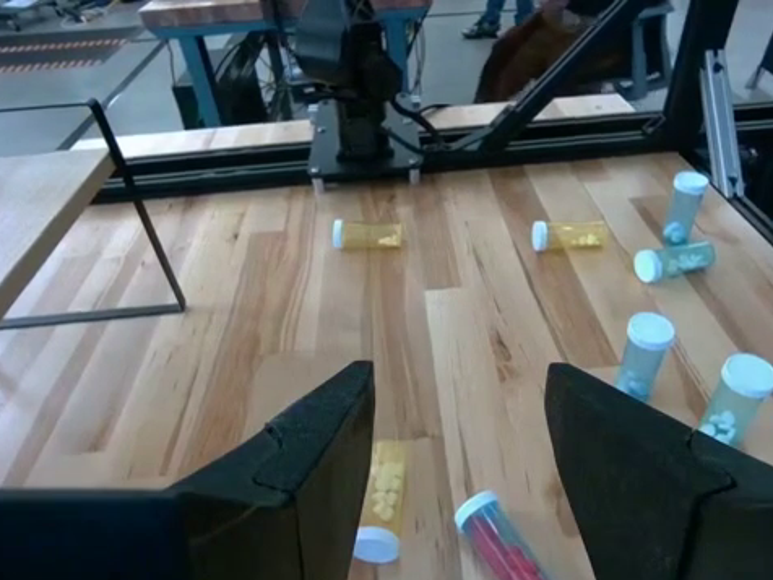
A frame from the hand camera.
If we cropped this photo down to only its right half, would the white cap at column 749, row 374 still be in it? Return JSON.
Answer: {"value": "yes"}
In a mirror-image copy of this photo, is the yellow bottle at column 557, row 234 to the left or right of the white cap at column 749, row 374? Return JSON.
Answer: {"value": "right"}
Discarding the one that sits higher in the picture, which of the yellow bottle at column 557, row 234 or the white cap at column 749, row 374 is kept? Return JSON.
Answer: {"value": "the white cap"}
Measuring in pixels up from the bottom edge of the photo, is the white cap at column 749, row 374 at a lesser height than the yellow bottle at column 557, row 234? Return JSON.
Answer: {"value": "yes"}
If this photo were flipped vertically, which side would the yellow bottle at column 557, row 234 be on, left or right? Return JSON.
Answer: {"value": "right"}
